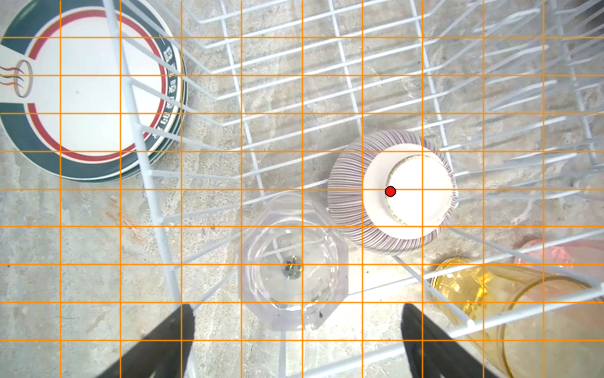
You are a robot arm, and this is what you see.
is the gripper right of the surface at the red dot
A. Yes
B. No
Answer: B
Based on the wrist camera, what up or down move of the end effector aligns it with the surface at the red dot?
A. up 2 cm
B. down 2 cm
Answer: A
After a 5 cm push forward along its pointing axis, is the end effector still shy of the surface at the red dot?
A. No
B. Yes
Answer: B
